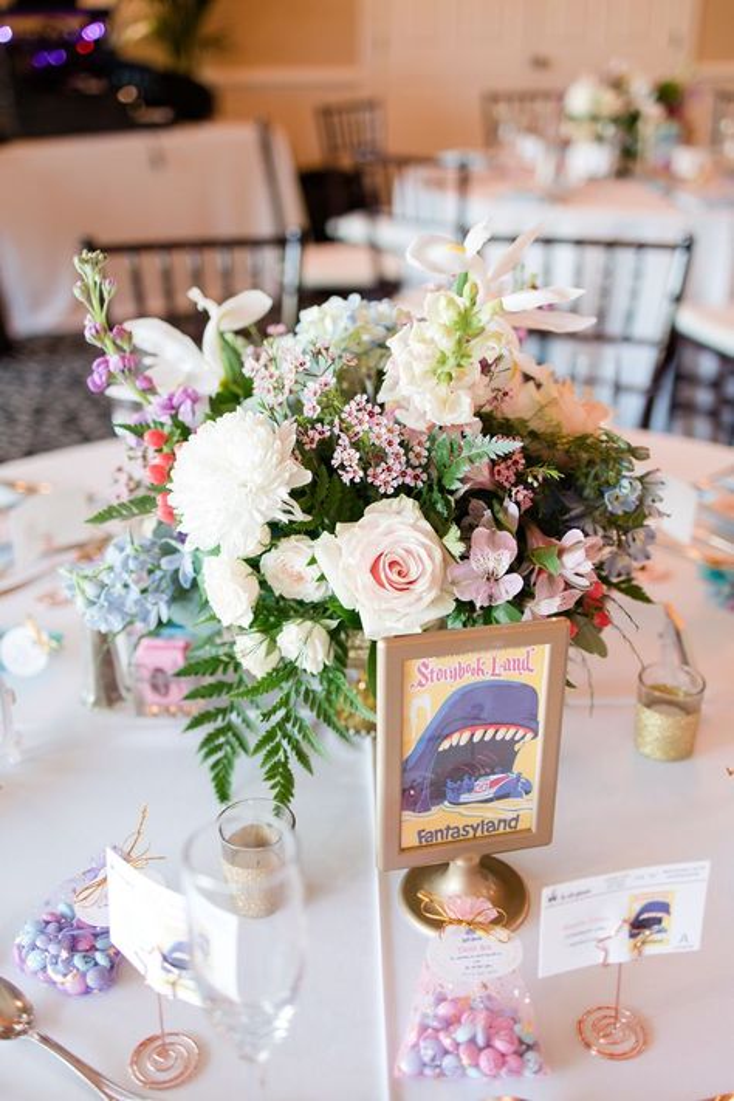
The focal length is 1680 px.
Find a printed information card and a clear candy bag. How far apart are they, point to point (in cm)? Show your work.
Printed information card: pixel (623, 915), depth ~ 93.7 cm
Clear candy bag: pixel (471, 1002), depth ~ 93.6 cm
Offset across the image ~ 9.7 cm
Depth offset = 93.7 - 93.6 = 0.1 cm
Total distance = sqrt(offset across the image**2 + depth offset**2) = sqrt(9.7**2 + 0.1**2) = 9.7 cm
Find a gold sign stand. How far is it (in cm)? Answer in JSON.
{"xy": [466, 886], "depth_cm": 102.6}
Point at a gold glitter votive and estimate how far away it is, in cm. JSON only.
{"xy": [256, 854], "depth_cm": 97.6}
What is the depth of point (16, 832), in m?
1.10
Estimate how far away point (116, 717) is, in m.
1.23
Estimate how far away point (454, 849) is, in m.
0.99
